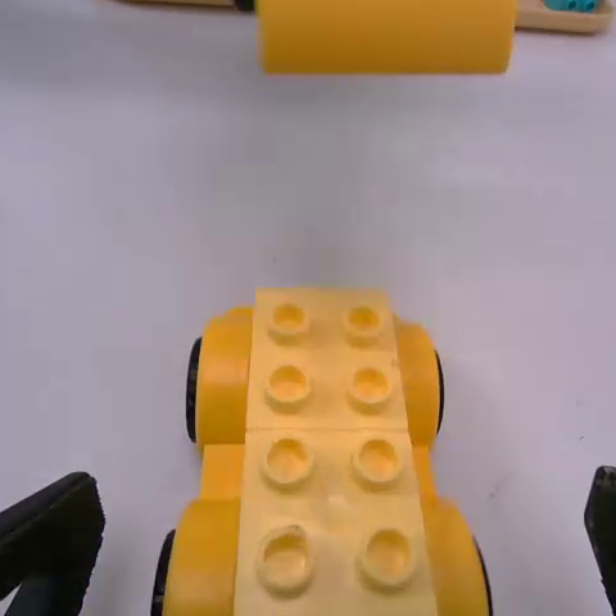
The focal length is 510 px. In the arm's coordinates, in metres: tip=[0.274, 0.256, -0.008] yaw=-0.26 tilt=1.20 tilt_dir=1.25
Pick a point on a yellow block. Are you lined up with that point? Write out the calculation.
Yellow block: pixel (295, 50)
Spot straight below the gripper: (342, 498)
Gap right in the image ≈ -0.015 m
Gap up in the image ≈ 0.049 m
Image right, in the arm's axes = (cos(yaw), sin(yaw)) = (cos(-0.26), sin(-0.26)) = (0.966, -0.257)
Image up, in the arm's axes = (-sin(yaw), cos(yaw)) = (0.257, 0.966)
Move = gap right × image right + gap up × image up = -0.015 × (0.966, -0.257) + 0.049 × (0.257, 0.966) = (-0.002, 0.051) m
Target = tip + move = (0.274, 0.256) + (-0.002, 0.051) = (0.272, 0.307) m
Length of the move = √((-0.002)² + 0.051²) = 0.051 m
Lined up (within 0.02 m)? 0.051 ≥ 0.02, so no
